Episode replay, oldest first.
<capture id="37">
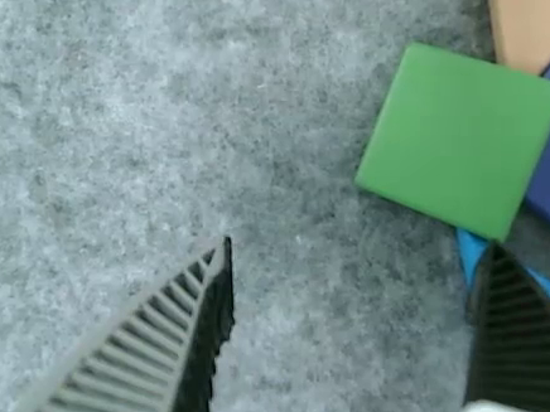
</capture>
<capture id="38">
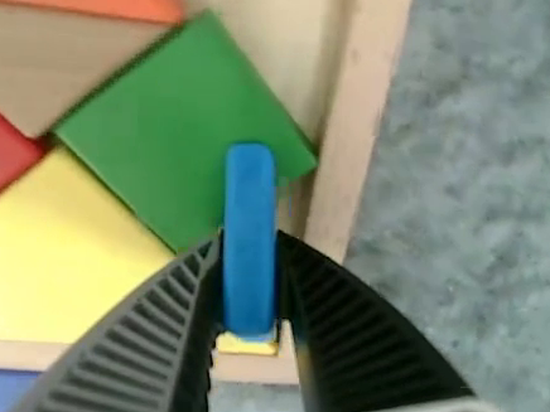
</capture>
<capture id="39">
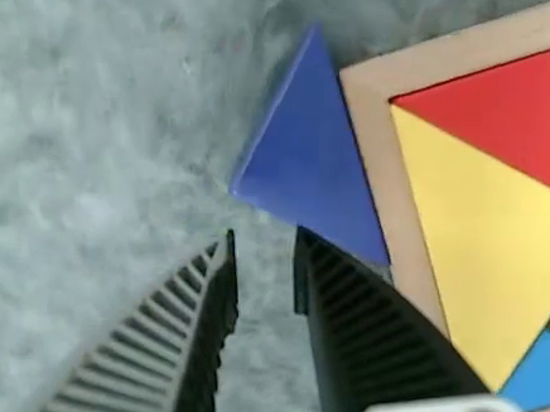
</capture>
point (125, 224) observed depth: 15.5 cm
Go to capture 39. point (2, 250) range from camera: 15.7 cm
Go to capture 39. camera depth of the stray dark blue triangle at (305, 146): 13.9 cm
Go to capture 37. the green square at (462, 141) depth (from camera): 12.1 cm
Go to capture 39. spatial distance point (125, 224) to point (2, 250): 3.4 cm
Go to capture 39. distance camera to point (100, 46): 14.4 cm
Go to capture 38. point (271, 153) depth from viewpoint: 11.1 cm
